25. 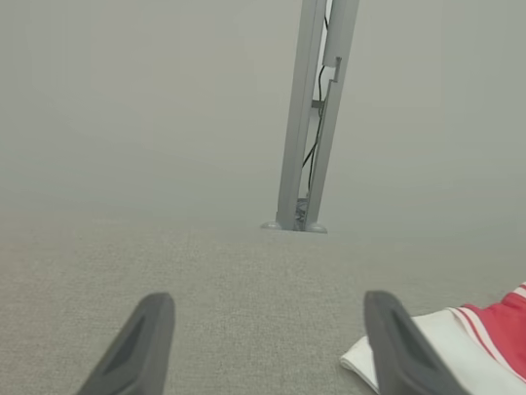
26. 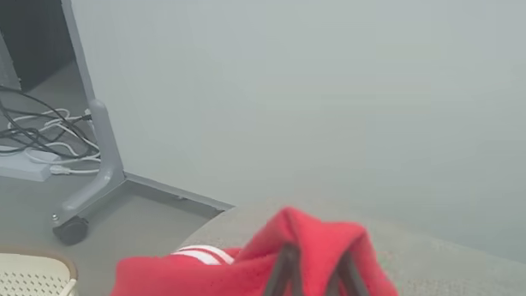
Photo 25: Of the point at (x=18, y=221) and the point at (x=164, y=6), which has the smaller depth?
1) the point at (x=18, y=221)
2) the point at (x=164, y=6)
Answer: 1
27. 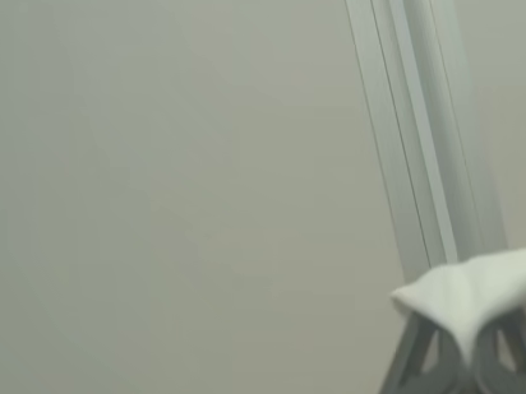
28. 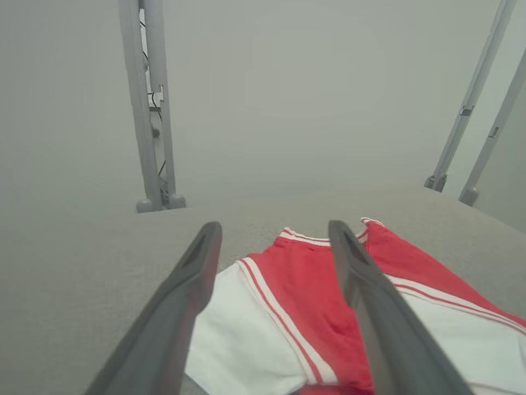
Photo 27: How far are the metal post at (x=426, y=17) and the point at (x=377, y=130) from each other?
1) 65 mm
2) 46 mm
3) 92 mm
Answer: 3
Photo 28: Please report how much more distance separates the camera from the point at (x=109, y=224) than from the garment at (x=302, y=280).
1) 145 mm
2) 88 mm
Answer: 2
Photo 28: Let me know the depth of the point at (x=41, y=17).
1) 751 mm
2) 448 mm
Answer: 2
